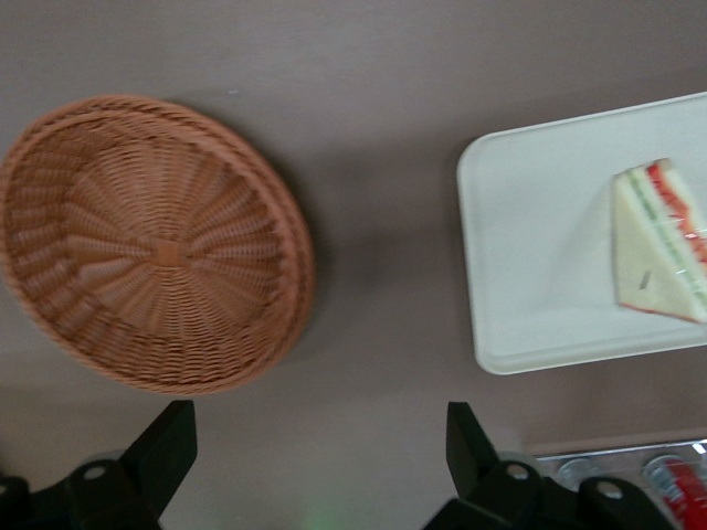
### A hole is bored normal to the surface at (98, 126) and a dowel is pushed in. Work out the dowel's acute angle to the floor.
32°

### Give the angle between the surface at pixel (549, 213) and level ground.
0°

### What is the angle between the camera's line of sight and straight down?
23°

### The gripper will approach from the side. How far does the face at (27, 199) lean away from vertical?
30°

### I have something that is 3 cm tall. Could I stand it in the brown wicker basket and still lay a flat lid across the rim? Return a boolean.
True

